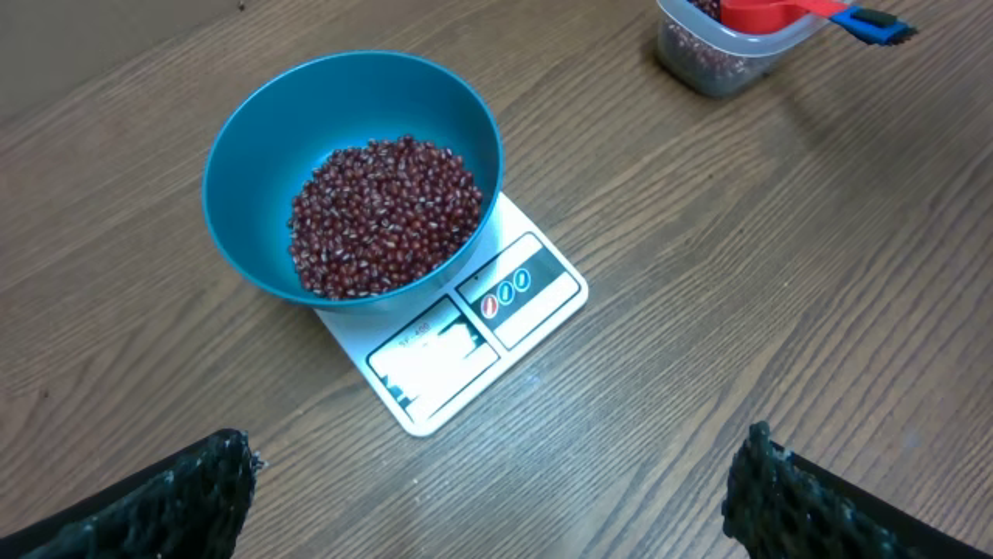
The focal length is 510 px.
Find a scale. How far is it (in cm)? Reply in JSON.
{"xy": [432, 351], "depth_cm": 32.3}
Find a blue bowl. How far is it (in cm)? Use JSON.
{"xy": [360, 95], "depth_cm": 34.2}
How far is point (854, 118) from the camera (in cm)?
41.3
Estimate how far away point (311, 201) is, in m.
0.334
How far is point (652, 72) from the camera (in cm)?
43.8
